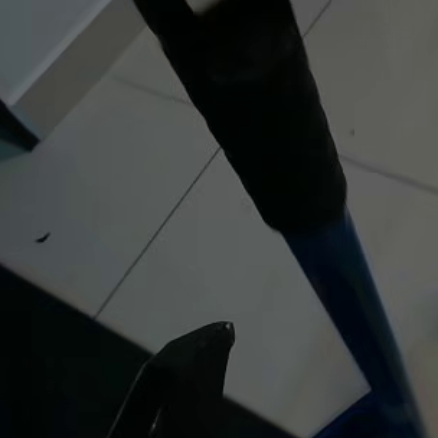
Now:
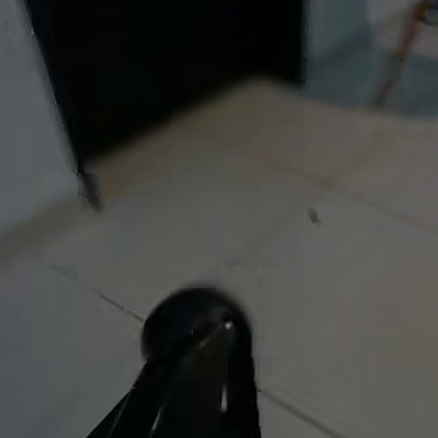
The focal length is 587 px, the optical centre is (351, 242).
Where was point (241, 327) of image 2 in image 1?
on the gripper
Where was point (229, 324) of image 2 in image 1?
on the gripper
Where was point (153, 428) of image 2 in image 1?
on the gripper
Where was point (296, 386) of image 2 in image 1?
[389, 152]
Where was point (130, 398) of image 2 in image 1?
on the gripper
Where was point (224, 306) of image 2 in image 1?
on the gripper
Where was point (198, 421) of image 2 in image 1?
on the gripper
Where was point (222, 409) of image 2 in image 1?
on the gripper
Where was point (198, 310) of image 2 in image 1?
on the gripper
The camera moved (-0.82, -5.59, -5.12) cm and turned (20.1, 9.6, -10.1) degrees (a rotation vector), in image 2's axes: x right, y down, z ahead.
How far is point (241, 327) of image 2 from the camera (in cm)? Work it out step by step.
In image 1: it moves with the camera, so can't triangulate
Depth by eye ≈ 10.8 cm
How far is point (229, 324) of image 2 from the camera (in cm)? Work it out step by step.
In image 1: it moves with the camera, so can't triangulate
Depth by eye ≈ 10.4 cm
